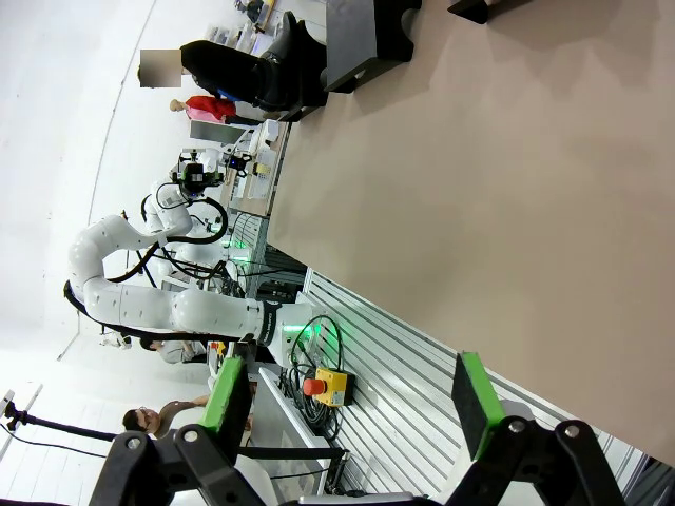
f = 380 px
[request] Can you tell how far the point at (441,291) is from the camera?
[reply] 411mm
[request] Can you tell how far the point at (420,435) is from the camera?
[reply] 584mm
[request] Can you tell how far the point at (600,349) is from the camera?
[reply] 226mm
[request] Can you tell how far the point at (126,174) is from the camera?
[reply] 4525mm
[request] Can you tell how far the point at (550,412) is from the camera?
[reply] 371mm
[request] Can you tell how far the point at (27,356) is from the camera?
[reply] 3304mm
